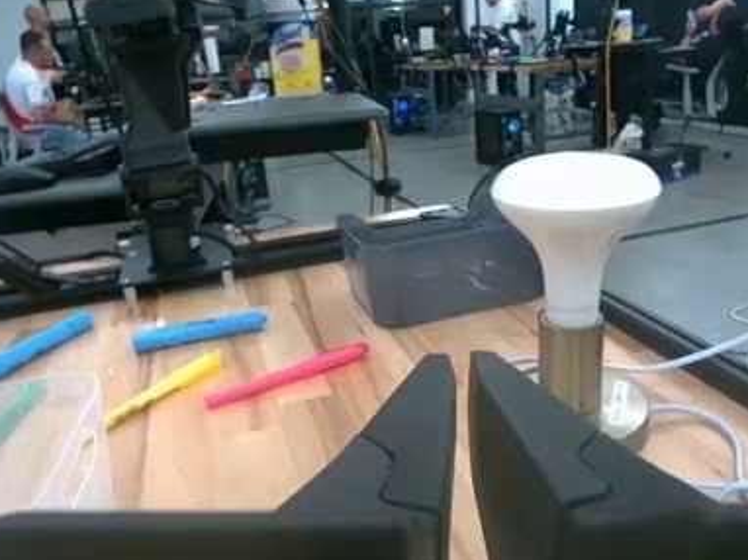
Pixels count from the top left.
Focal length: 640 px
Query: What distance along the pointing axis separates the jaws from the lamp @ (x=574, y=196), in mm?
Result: 232 mm
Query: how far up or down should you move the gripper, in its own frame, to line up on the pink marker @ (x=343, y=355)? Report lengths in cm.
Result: 19.5 cm down
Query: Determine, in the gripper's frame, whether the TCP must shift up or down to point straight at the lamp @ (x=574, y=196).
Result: down
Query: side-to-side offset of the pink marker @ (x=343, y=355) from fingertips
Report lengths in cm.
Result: 5.9 cm to the left
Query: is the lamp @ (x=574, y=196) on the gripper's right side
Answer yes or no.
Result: yes
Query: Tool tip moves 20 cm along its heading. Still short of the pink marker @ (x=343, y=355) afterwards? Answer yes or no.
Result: yes
